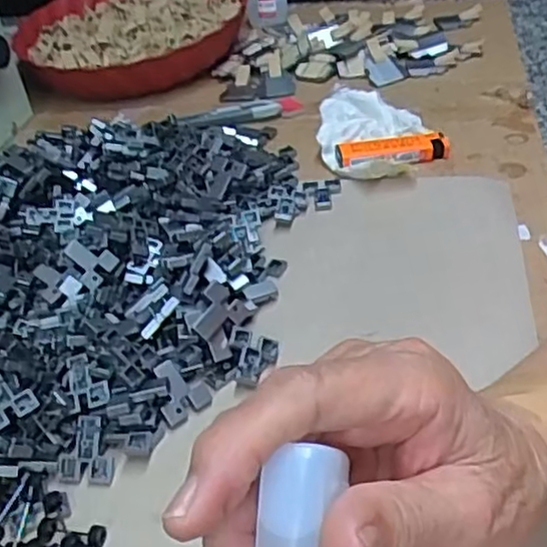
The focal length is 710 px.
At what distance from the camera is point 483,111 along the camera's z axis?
1.863ft

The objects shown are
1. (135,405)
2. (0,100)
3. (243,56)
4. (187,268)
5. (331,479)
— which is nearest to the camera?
(331,479)

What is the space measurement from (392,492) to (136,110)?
53.4cm

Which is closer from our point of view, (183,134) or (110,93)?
(183,134)

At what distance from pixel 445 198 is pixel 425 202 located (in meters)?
0.015

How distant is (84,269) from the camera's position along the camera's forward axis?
1.419 ft

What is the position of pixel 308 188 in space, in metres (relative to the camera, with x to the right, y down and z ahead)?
(0.024, -0.060, 0.500)

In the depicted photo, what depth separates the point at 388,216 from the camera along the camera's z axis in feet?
1.542

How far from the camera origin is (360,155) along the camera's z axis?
50.6 centimetres

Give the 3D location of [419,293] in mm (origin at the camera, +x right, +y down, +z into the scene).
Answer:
(86, 11, 420)

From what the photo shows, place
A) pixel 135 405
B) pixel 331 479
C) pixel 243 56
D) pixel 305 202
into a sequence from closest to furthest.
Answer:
pixel 331 479
pixel 135 405
pixel 305 202
pixel 243 56

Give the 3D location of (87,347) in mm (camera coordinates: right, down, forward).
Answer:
(-96, 38, 368)

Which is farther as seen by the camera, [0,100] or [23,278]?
[0,100]

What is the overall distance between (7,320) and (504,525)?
0.315m

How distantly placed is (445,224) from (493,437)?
264 millimetres

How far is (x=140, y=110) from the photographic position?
64.9cm

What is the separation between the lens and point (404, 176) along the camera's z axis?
49.7 cm

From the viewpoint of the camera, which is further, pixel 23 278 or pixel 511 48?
pixel 511 48

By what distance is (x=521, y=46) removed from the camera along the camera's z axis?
0.690 meters

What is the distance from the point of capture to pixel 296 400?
0.579 feet

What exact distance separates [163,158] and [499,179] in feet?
0.781

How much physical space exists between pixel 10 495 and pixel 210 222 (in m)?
0.196

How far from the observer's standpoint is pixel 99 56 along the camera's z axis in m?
0.697
